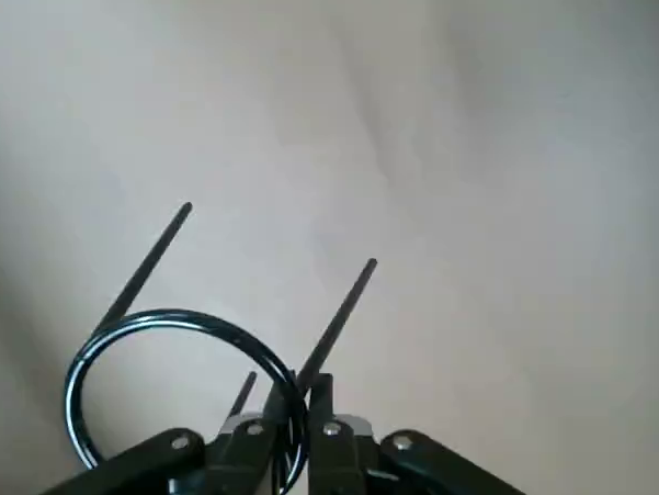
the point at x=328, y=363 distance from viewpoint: 36.5 cm
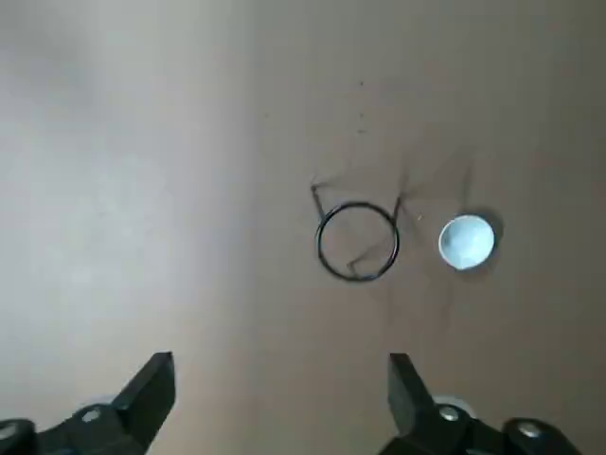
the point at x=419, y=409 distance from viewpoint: 10.4 cm
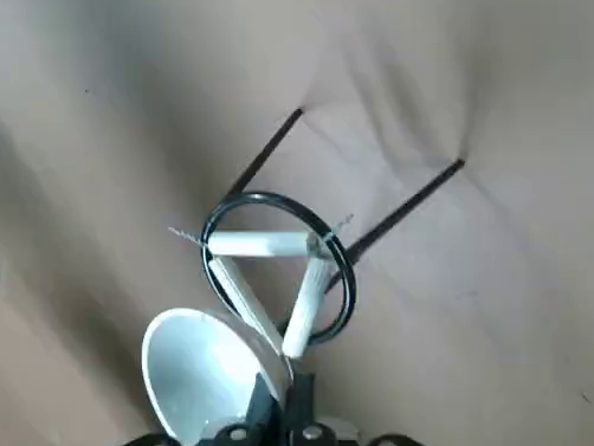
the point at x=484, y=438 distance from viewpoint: 36.1 cm
